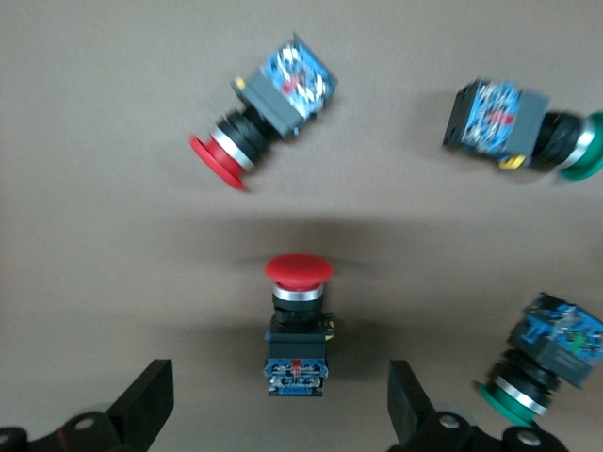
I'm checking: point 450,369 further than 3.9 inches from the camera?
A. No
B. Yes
B. Yes
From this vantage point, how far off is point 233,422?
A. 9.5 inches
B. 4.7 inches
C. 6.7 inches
A. 9.5 inches
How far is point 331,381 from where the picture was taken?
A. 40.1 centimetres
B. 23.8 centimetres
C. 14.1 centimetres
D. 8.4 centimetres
B. 23.8 centimetres
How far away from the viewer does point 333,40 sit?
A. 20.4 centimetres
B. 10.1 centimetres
A. 20.4 centimetres
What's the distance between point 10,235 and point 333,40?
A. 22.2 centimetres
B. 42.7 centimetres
A. 22.2 centimetres
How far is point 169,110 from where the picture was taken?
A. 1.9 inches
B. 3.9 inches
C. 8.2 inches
C. 8.2 inches
